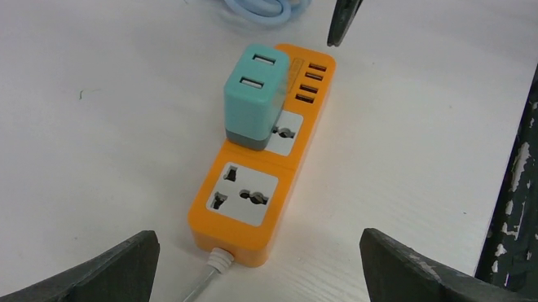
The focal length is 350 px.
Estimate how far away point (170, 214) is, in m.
0.229
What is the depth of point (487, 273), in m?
0.216
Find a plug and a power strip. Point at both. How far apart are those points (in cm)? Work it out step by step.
Plug: at (257, 81), depth ≈ 18.3 cm
Power strip: at (242, 198), depth ≈ 20.6 cm
Difference in the image plane ≈ 6.2 cm
Depth difference = 20.6 − 18.3 = 2.3 cm
Straight-line distance = √(difference in the image plane² + depth difference²) = √(6.2² + 2.3²) = 6.6 cm
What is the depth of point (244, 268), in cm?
21.4
